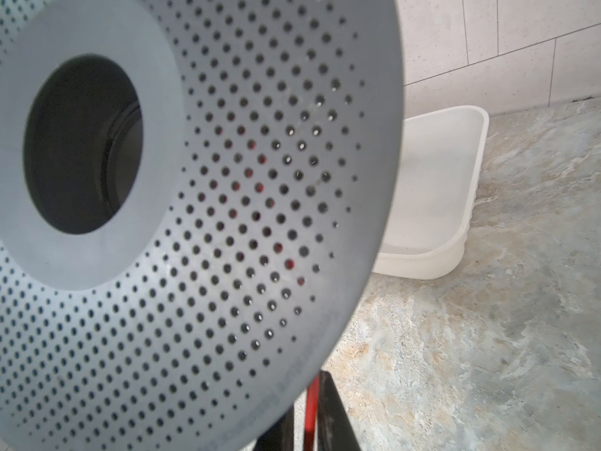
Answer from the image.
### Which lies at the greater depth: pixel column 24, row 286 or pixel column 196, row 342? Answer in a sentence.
Pixel column 24, row 286 is farther.

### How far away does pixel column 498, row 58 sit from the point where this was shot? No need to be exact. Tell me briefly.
Depth: 38 cm.

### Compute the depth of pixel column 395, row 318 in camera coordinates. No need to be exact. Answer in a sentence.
Pixel column 395, row 318 sits about 29 cm away.

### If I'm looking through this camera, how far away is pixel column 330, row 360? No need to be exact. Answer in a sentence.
Pixel column 330, row 360 sits about 30 cm away.

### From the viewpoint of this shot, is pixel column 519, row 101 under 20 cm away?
Nope

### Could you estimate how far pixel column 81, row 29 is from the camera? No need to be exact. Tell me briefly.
9 cm or so.

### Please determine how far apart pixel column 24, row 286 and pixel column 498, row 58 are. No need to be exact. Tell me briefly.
Close to 54 cm.

